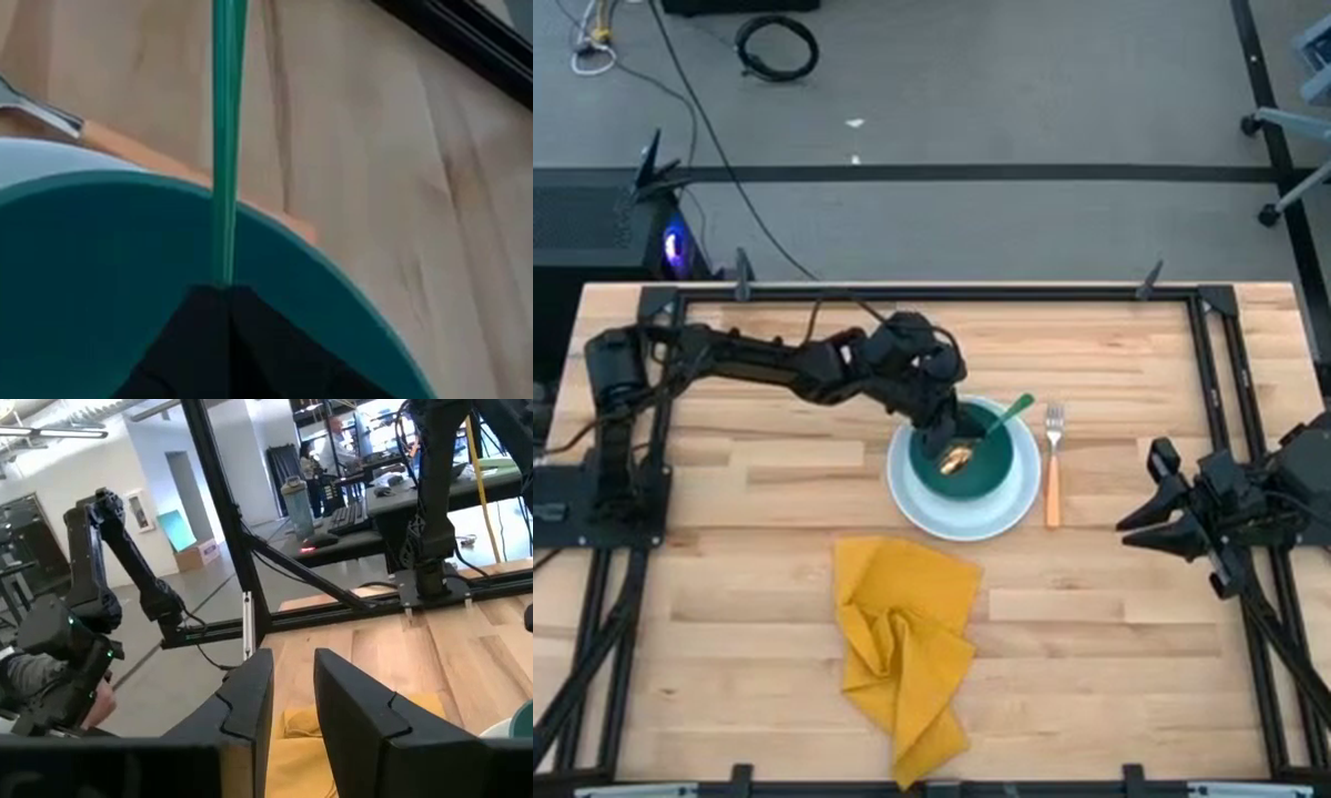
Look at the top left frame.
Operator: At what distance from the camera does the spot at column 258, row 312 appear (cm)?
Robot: It's 9.4 cm away.
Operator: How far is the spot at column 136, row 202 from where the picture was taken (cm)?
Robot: Somewhere near 14.1 cm.
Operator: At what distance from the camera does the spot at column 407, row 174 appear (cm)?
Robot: Around 40.0 cm.
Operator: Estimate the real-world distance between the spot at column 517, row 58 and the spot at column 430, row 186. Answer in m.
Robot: approx 0.262 m
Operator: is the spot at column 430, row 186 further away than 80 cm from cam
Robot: Nope
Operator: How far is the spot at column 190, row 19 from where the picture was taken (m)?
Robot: Looks like 0.335 m.
